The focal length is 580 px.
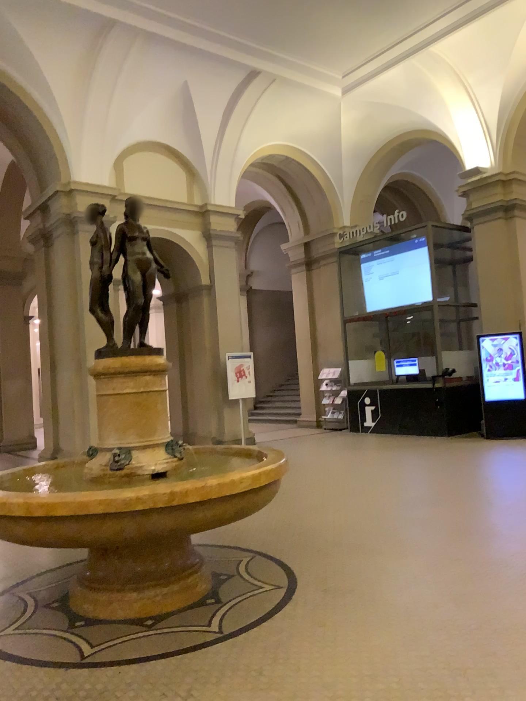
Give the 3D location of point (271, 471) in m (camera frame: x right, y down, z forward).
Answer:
(0.06, 0.75, 3.41)

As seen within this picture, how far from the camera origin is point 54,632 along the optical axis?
10.3 ft

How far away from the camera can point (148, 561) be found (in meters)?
3.51

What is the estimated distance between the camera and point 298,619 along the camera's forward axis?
3092 mm

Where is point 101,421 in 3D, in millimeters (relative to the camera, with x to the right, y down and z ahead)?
(-991, 487, 3590)

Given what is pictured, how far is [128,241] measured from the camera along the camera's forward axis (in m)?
3.74

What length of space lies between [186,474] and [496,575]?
198 cm

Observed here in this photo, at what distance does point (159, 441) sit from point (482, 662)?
7.06ft

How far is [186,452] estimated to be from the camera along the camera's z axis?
4055mm

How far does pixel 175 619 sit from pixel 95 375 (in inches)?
58.7

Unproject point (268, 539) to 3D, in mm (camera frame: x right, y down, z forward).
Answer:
(51, 1520, 4492)

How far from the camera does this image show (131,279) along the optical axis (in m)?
3.73

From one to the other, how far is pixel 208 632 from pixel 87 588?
854 mm

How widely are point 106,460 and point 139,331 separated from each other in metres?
0.83

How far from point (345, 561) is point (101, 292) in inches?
95.1

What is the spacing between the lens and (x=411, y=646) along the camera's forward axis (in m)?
2.70

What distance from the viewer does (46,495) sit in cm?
289

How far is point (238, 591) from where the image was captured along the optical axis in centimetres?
355
